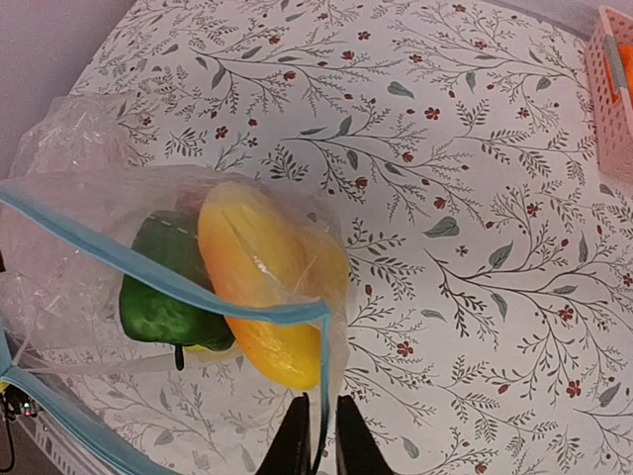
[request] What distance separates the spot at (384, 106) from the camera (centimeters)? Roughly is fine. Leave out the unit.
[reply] 34
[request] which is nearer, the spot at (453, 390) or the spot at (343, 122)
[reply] spot at (453, 390)
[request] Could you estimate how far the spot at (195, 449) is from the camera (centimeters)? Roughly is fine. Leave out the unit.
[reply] 28
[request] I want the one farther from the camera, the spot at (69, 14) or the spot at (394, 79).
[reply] spot at (69, 14)
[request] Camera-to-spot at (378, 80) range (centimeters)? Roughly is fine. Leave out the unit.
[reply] 35
